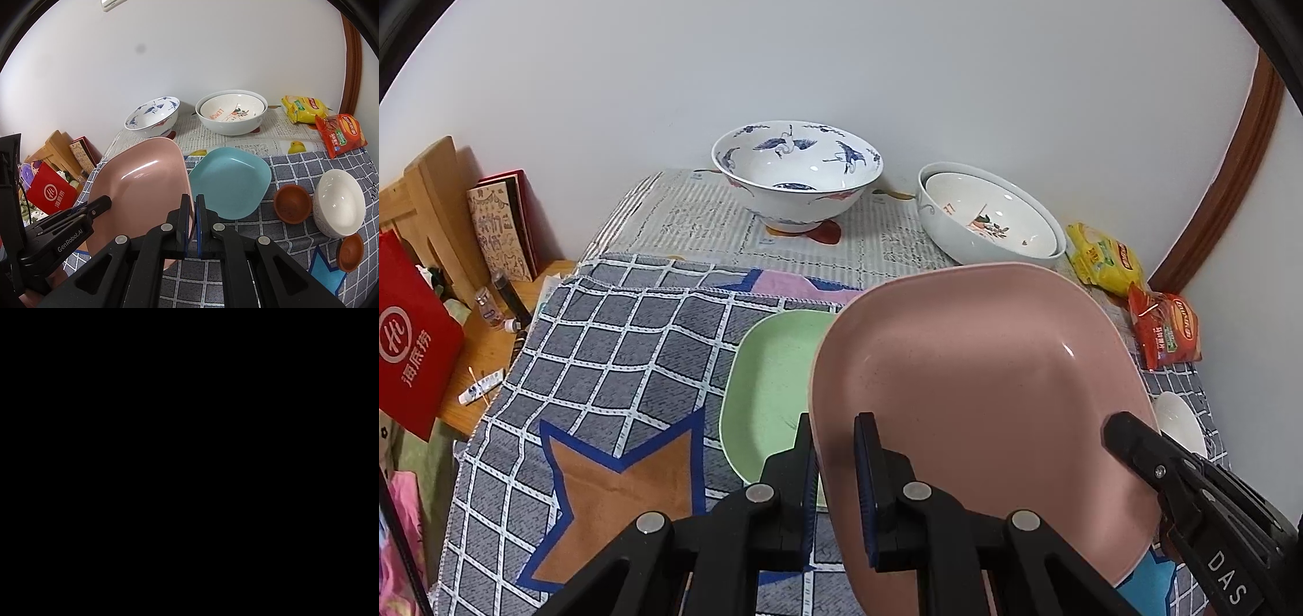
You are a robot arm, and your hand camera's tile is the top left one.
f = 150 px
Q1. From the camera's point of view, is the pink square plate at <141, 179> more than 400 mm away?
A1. no

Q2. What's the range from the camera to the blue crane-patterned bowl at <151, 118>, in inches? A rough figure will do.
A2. 19 in

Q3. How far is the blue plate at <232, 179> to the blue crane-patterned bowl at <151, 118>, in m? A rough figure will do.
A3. 0.35 m

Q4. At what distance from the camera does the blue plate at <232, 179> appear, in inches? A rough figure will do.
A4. 11 in

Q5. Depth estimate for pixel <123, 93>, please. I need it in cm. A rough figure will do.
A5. 47 cm

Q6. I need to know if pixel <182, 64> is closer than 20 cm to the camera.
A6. no

